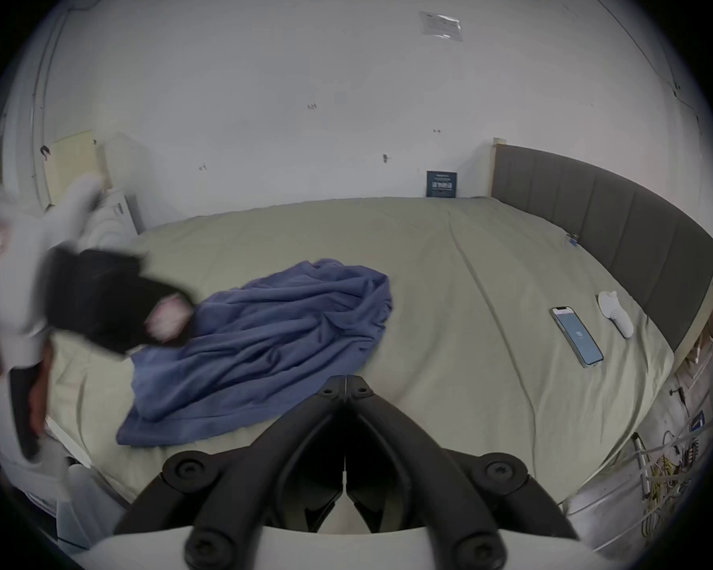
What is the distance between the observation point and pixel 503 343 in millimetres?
297

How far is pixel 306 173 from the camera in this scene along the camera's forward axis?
1022 mm

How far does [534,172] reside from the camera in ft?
2.148

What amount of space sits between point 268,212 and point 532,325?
95.7cm

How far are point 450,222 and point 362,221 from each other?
288 millimetres

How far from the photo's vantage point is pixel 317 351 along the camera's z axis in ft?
0.943

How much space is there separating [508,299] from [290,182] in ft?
3.503

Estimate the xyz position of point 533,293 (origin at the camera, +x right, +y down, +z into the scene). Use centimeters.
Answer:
(36.9, 1.8, 37.8)

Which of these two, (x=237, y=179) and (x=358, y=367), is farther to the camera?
(x=237, y=179)

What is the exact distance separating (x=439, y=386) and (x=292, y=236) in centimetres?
54.8

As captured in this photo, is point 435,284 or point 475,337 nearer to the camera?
point 475,337

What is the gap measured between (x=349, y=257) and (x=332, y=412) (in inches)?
17.74

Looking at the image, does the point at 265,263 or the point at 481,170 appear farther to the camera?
the point at 481,170

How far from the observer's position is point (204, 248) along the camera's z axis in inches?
23.92

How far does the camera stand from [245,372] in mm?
251

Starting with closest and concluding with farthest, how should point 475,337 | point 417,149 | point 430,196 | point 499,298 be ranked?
point 475,337, point 499,298, point 417,149, point 430,196

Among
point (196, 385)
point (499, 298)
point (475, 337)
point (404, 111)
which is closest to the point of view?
point (196, 385)

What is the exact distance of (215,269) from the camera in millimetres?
493

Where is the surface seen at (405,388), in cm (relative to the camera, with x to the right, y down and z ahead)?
(6.1, 12.7, 25.7)

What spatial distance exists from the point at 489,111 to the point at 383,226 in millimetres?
995

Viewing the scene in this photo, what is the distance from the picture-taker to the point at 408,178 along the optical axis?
1.064 meters

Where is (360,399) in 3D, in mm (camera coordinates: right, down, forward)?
(2, 47, 85)

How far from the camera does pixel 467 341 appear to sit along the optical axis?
1.010 feet
